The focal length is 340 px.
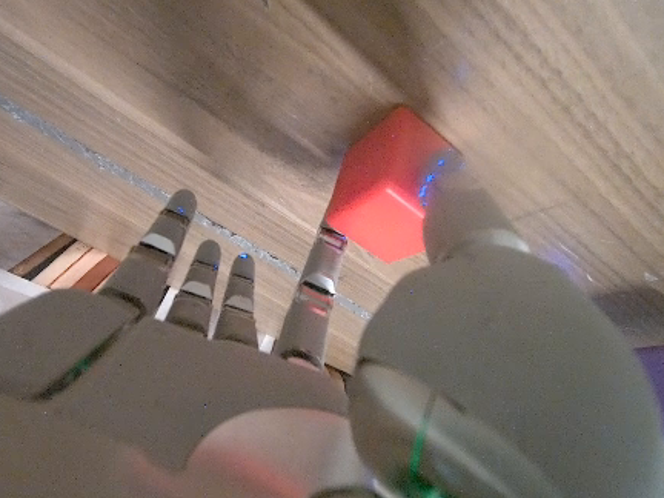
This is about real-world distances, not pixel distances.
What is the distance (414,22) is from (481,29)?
21 millimetres

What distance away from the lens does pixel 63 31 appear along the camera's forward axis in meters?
0.15

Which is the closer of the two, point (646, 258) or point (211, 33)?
point (211, 33)

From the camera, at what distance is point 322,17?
0.13 m

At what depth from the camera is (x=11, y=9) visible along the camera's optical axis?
15.2 centimetres

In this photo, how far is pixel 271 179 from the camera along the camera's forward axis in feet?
0.69

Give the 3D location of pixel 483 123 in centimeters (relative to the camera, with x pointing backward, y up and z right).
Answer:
(-14.9, 4.6, 5.9)

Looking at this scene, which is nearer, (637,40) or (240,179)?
(637,40)

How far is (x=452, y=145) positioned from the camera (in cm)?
15.9

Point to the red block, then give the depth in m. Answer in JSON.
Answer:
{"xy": [394, 188], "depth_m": 0.125}

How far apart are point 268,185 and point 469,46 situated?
129 millimetres

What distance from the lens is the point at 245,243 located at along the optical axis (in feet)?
0.97

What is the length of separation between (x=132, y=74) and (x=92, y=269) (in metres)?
0.37

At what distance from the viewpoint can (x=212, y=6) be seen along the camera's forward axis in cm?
13.1

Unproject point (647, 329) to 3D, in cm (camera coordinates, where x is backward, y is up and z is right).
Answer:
(-24.5, -4.7, 19.6)

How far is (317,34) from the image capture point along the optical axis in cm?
13.2

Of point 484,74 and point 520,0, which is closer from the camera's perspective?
point 520,0

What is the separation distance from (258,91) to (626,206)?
0.17 m
